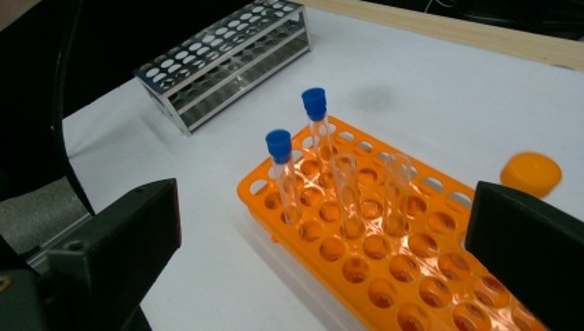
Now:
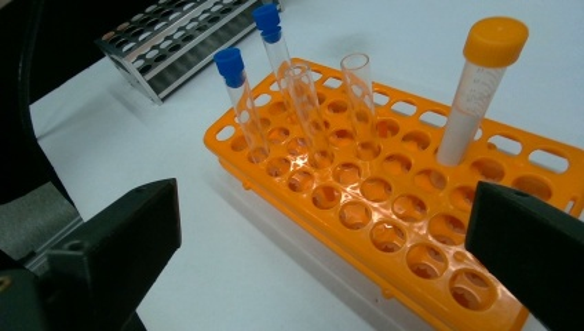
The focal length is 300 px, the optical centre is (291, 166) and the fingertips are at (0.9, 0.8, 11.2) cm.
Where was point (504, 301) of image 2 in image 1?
out of view
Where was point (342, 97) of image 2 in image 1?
[373, 165]
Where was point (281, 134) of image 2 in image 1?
[313, 194]
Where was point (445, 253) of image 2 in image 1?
out of view
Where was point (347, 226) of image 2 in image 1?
[375, 303]
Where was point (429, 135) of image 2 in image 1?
[454, 219]
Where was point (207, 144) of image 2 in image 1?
[240, 195]
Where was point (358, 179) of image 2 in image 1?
[386, 254]
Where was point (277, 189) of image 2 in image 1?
[308, 255]
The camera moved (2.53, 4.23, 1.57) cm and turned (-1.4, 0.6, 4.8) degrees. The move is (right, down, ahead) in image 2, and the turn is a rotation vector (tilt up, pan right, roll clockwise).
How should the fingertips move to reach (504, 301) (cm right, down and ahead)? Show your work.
Match in image 1: out of view, so can't triangulate
Depth by eye ≈ 13.3 cm
Right of the camera ≈ 9.6 cm
Down from the camera ≈ 6.0 cm
Offset = (right, down, depth) - fingertips = (9.6, 6.0, 13.3) - (0.9, 0.8, 11.2) = (8.7, 5.2, 2.1) cm
If I closed now, would that point be between the fingertips? no
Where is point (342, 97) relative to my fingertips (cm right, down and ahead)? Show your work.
Match in image 1: (373, 165)
Lens distortion: small
With the camera's turn undone = (373, 165) rotated by (1.4, -0.6, -4.8) degrees = (369, 151)
Shift in y = 151 - 97 = 54 px
Pixels from centre = 151 - 166 = -15 px
Depth = (focal length · move down - pixels from centre · move ahead) / shift = (300 · 4.23 - (-15) · 1.57) / 54 = (1269 - (-23.55)) / 54 = 1292.55 / 54 = 23.9 cm
Right of the camera = (x - centre x) · depth / focal length = (342 - 291) · 23.9 / 300 = 4.1 cm
Down from the camera = (y - centre y) · depth / focal length = (97 - 166) · 23.9 / 300 = -5.5 cm
Offset = (right, down, depth) - fingertips = (4.1, -5.5, 23.9) - (0.9, 0.8, 11.2) = (3.2, -6.3, 12.7) cm
If I closed now, would that point be between the fingertips? no
